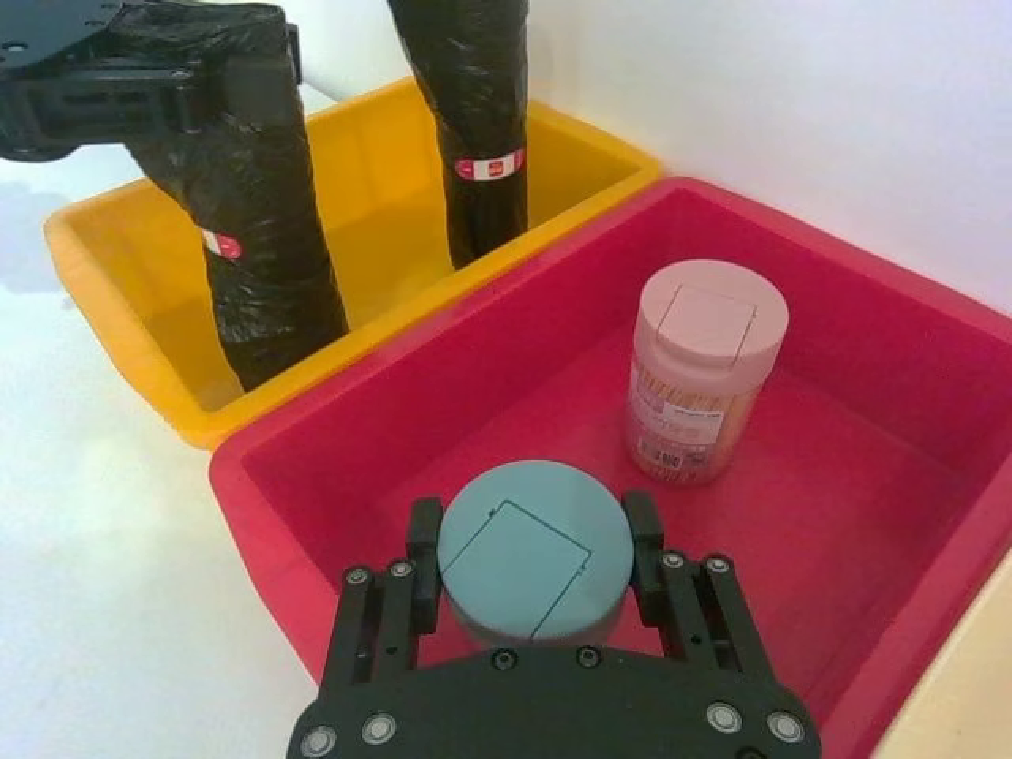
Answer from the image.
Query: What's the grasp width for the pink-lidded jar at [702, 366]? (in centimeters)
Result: 4.5 cm
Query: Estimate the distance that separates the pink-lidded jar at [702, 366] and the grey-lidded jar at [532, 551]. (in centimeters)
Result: 9.1 cm
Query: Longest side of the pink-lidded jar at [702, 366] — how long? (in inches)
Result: 3.4 in
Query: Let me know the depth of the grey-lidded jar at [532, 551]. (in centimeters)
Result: 14.4 cm
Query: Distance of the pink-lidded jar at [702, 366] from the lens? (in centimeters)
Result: 20.0 cm
